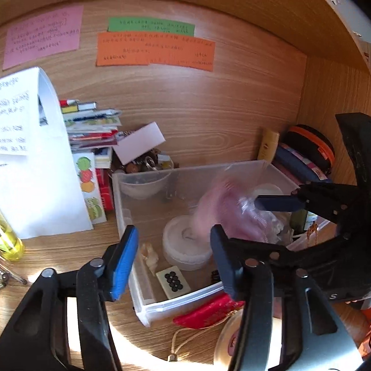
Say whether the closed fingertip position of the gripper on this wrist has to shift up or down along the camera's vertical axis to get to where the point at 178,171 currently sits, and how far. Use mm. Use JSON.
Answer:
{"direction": "up", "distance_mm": 53}

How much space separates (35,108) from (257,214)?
230 mm

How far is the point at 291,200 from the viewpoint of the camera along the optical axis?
15.9 cm

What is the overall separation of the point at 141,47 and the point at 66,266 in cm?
33.7

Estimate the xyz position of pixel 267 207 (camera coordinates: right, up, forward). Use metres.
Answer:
(0.092, -0.024, 0.179)

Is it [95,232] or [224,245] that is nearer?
[224,245]

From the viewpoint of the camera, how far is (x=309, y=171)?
32.3 centimetres

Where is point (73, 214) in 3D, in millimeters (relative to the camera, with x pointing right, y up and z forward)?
(-147, -38, 195)

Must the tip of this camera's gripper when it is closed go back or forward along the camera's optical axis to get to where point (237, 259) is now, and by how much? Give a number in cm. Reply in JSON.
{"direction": "back", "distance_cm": 4.9}

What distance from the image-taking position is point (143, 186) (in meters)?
0.23

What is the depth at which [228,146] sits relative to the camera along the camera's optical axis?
15.69 inches

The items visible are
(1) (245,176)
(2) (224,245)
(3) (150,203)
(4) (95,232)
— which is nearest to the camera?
(2) (224,245)

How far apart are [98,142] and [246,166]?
0.739 feet

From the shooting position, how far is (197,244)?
185 mm

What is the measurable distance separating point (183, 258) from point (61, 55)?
33.6cm

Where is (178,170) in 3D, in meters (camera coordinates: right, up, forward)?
(-0.009, 0.020, 0.236)

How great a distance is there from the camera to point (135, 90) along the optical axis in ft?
0.83

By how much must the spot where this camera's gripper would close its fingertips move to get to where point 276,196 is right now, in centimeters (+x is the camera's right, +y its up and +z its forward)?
(10.7, 2.2, 4.1)

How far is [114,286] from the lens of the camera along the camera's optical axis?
0.06 m

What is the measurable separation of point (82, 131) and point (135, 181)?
0.311 feet

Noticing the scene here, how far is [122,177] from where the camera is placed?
0.20 meters

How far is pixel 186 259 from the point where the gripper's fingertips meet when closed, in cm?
6.1

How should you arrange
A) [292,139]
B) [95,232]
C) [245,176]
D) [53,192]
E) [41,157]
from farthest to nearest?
[292,139] > [245,176] > [95,232] > [53,192] > [41,157]

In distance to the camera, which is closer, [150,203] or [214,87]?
[150,203]

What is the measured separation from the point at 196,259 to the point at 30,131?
194mm

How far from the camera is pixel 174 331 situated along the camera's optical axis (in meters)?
0.13

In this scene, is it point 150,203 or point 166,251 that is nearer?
point 166,251
